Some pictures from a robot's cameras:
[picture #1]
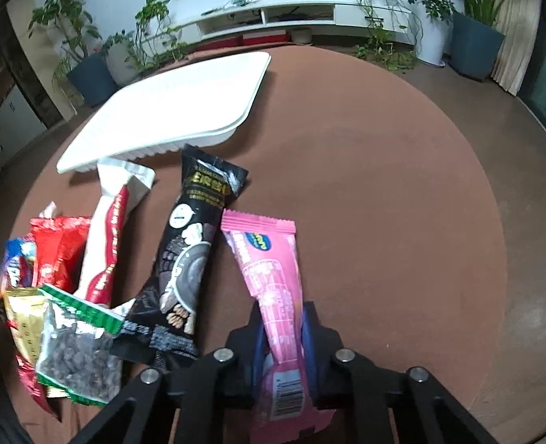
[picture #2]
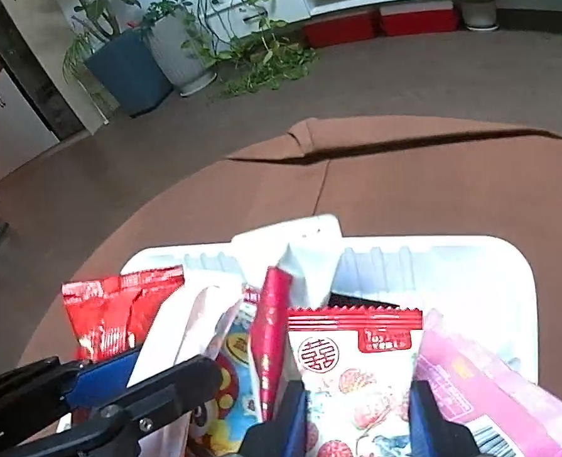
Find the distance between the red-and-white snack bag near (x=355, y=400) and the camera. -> 3.9 in.
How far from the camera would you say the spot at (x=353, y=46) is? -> 64.5 in.
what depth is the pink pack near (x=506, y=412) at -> 3.6 in.
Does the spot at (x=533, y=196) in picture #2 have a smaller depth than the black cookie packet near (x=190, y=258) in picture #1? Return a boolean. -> False
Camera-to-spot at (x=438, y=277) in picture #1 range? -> 5.2 in.
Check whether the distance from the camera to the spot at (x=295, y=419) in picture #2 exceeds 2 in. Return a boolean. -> True
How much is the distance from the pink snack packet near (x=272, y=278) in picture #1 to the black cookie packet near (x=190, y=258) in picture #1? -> 2.2 in.
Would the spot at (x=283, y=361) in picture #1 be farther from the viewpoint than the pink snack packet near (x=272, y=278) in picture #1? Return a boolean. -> False
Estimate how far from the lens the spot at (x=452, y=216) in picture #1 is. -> 6.0 in.
